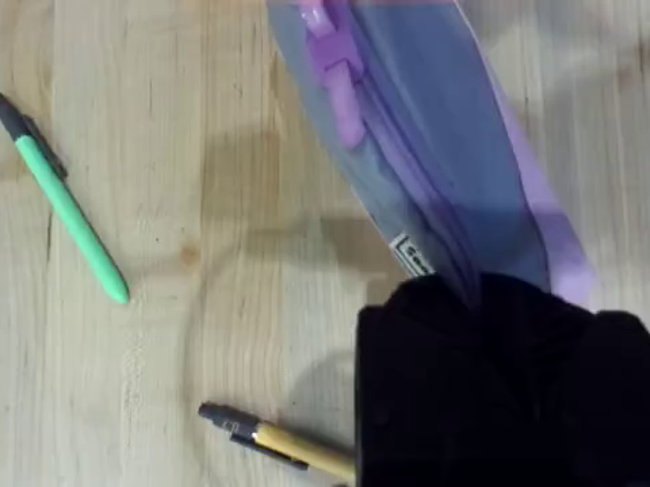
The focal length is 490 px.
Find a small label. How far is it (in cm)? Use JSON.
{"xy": [406, 250], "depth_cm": 18.8}
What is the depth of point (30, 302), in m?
0.283
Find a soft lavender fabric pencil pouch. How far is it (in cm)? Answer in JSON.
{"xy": [402, 96], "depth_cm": 17.6}
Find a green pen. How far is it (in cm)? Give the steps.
Location: (48, 171)
Edge pixels: (0, 93), (127, 301)
Apparent size = √((127 - 0)² + (301 - 93)²) = 244 px
Real size ≈ 14.6 cm
Depth = focal length · real size / apparent size = 490 · 14.6 / 244 = 29.3 cm
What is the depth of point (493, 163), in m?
0.194
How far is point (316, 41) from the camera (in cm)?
17.3
